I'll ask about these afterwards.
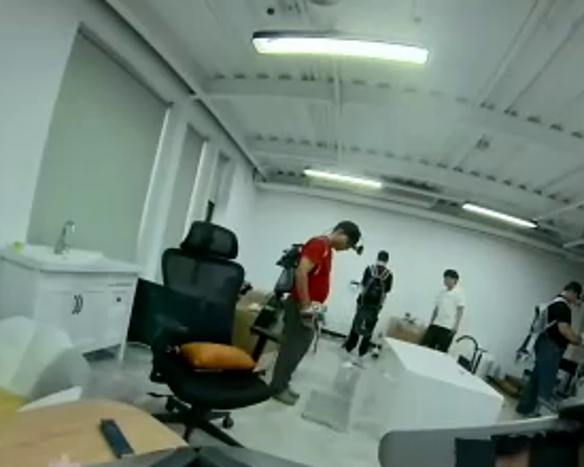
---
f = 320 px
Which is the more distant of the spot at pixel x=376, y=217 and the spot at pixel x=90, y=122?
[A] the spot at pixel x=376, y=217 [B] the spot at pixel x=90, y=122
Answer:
[A] the spot at pixel x=376, y=217
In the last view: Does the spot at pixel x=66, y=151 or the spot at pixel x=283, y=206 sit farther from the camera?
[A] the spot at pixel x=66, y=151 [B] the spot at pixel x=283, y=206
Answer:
[B] the spot at pixel x=283, y=206
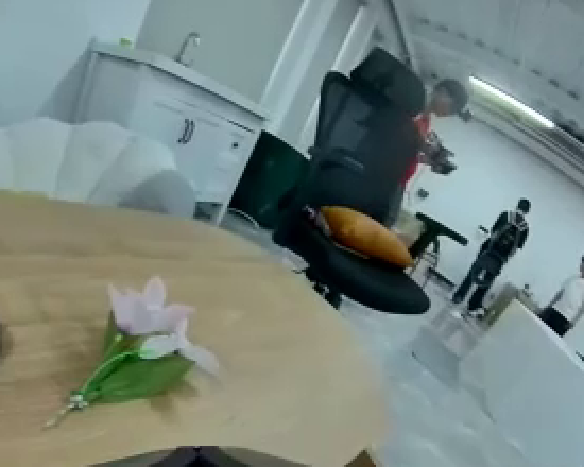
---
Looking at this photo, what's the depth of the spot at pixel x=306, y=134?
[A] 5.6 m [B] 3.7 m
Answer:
[B] 3.7 m
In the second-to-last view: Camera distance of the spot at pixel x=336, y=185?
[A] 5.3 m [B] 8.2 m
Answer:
[A] 5.3 m
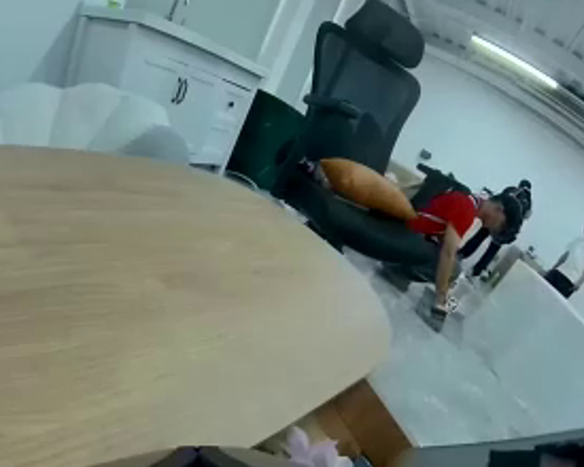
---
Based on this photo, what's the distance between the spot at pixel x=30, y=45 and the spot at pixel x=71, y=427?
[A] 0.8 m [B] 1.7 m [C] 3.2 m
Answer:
[B] 1.7 m
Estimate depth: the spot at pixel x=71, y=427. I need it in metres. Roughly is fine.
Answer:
0.1 m
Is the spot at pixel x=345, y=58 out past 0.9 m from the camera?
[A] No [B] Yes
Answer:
[B] Yes
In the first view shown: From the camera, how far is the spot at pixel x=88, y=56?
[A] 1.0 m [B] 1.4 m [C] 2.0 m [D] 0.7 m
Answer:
[C] 2.0 m
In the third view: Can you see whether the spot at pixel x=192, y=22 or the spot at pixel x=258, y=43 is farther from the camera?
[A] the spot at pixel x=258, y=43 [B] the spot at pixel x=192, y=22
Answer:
[A] the spot at pixel x=258, y=43
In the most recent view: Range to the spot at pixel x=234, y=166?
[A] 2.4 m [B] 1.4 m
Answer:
[A] 2.4 m
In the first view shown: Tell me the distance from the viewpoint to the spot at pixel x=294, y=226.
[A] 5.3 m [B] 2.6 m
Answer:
[A] 5.3 m
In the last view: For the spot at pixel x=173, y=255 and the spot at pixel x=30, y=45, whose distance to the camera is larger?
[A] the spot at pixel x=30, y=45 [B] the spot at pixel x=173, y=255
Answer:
[A] the spot at pixel x=30, y=45
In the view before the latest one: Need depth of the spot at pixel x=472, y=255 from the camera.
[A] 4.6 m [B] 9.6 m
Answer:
[A] 4.6 m
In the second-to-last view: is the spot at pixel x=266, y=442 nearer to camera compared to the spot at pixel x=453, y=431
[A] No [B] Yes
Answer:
[B] Yes
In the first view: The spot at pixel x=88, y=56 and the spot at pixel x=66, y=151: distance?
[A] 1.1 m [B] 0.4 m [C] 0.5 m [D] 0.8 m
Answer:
[D] 0.8 m
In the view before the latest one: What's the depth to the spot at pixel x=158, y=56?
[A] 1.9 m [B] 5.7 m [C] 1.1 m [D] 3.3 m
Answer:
[C] 1.1 m
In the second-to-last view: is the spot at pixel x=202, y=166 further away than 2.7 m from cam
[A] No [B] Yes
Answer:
[A] No
